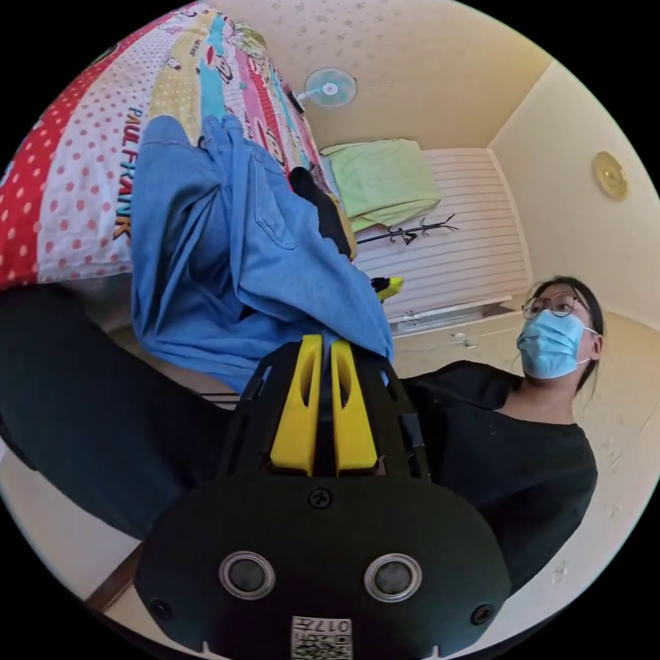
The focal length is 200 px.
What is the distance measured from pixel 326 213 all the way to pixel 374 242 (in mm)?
1828

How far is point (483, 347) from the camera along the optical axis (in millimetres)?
1084

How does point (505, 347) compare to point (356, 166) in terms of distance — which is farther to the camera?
point (356, 166)

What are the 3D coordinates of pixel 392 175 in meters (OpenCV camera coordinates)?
(0.689, -1.729, 1.816)

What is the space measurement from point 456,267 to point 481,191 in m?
1.14

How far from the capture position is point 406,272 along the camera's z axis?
2.32m

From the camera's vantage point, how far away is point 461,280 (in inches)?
84.76

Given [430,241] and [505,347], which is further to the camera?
[430,241]

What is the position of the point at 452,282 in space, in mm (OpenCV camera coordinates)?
(1503, -605, 2191)

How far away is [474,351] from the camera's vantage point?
1.08 metres

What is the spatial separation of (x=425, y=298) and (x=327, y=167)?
1.92 metres

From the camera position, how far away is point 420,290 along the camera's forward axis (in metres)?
2.33

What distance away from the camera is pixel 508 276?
6.579ft

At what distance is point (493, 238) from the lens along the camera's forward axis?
6.324 ft

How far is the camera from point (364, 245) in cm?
233.9

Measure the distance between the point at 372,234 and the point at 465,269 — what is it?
4.027ft

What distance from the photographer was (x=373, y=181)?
1866 mm

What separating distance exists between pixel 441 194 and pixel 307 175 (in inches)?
88.45

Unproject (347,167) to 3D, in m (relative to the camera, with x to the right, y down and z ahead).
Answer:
(0.192, -1.820, 1.843)

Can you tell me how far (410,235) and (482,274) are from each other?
1.05 meters
